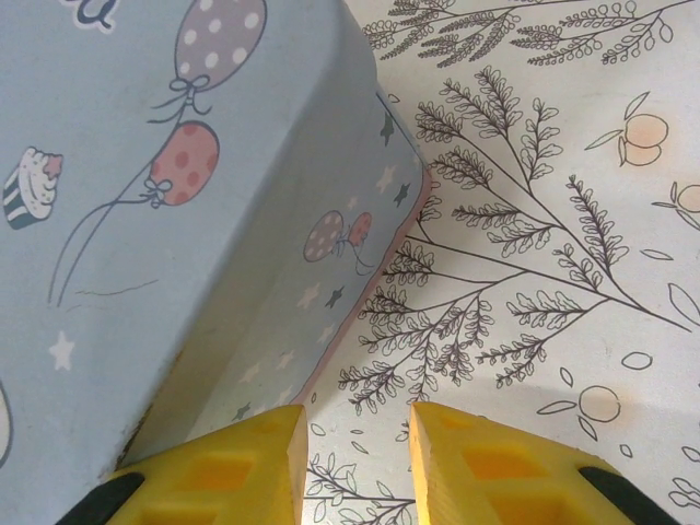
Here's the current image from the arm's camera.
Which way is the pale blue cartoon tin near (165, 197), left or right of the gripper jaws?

With respect to the fingers, the pale blue cartoon tin near (165, 197) is located on the left.

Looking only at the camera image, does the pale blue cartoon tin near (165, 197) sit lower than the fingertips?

No.

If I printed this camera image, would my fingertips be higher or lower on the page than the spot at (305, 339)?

In the camera image, the fingertips appear lower than the spot at (305, 339).

